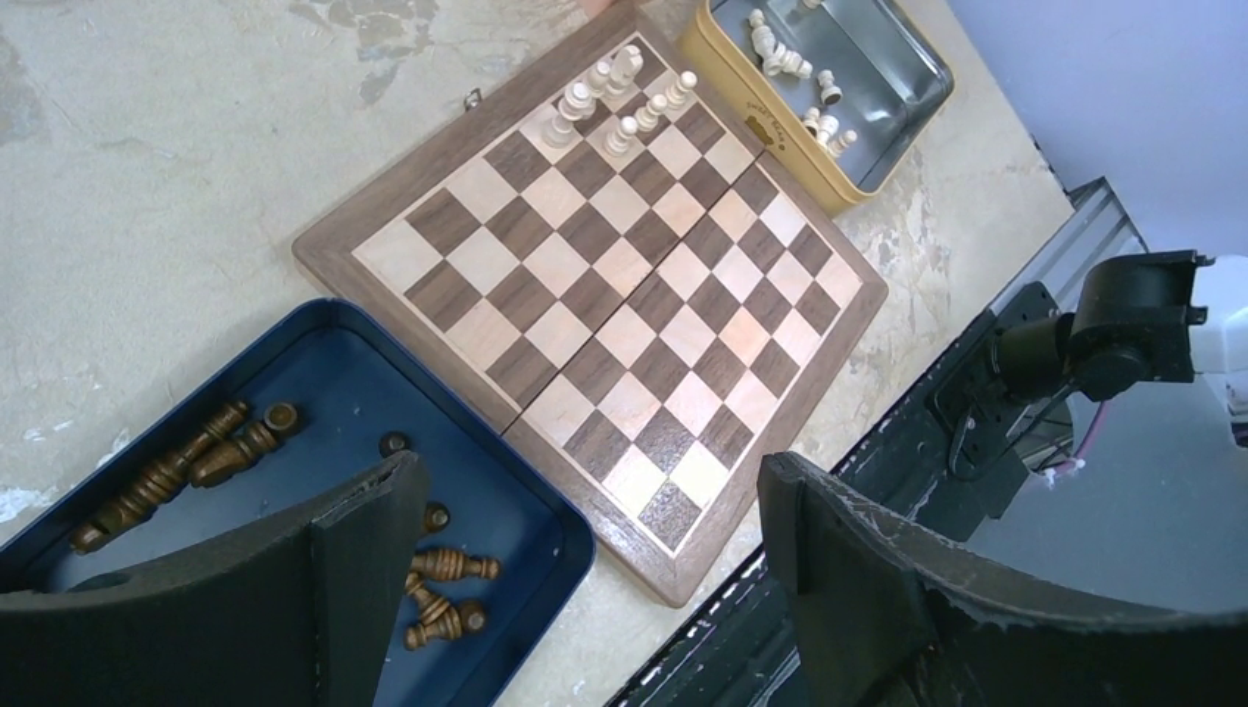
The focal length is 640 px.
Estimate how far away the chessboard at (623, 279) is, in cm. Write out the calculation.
Real span ≈ 28.5 cm
Endpoints: (453, 122), (793, 436)
Span in pixels = √((793 − 453)² + (436 − 122)²) = 463 px
Depth = focal length × real span / span in pixels = 640 × 28.5 / 463 = 39.4 cm
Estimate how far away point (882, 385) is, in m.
0.49
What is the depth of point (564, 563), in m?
0.34
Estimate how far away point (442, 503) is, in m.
0.34
